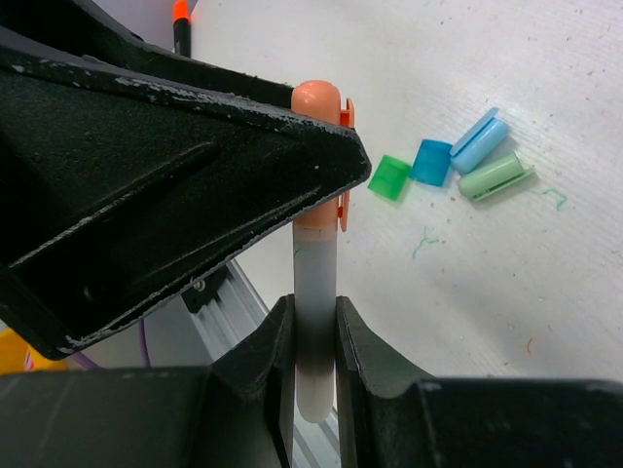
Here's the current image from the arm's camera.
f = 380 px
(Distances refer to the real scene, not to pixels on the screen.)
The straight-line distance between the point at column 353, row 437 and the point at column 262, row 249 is 33.4 centimetres.
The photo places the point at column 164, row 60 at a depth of 13.1 centimetres.
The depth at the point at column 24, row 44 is 7.4 centimetres.
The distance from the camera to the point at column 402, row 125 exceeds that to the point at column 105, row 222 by 22.4 centimetres.
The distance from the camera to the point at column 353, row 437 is 6.1 centimetres.
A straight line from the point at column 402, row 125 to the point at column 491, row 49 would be 8.1 centimetres long.
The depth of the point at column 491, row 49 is 27.4 centimetres.
